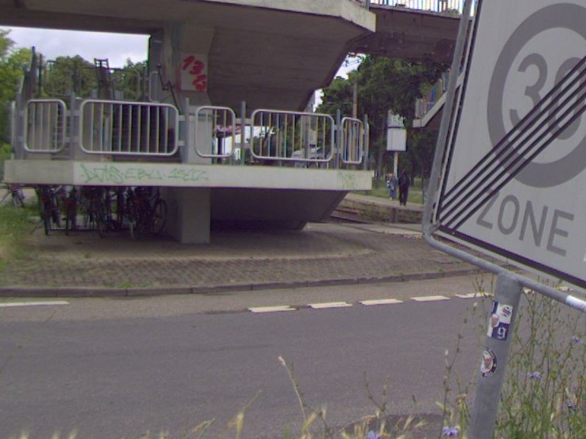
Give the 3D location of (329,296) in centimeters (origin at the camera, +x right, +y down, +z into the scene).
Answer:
(46, 90, 952)

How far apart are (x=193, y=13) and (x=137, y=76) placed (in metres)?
6.98

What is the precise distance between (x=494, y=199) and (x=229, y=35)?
13.6 meters

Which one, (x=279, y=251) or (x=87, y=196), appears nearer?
(x=279, y=251)

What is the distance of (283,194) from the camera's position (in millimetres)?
16084

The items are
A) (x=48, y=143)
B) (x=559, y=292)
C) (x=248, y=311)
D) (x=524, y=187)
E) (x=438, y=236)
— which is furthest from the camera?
(x=48, y=143)

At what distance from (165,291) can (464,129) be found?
26.5 feet

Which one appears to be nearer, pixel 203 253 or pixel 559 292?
pixel 559 292

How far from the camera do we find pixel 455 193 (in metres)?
2.46

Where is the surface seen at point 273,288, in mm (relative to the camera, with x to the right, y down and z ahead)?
(-218, 850, 10352)

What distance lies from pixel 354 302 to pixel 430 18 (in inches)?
604

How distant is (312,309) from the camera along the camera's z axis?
869 cm

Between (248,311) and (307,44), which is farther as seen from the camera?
(307,44)

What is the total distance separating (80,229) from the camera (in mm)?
16413

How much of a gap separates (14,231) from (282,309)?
7.87 m

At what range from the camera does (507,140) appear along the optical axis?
2.28 meters

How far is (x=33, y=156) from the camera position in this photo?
1264cm

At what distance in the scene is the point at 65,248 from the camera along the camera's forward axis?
1320 centimetres

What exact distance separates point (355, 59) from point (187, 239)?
1744 inches

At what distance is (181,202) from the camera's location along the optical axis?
14832 millimetres

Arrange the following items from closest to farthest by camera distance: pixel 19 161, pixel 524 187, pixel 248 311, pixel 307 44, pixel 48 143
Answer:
pixel 524 187, pixel 248 311, pixel 19 161, pixel 48 143, pixel 307 44

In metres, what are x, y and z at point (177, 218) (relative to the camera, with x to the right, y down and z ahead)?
(-2.05, -0.03, 14.79)

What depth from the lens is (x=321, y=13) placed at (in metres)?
13.4
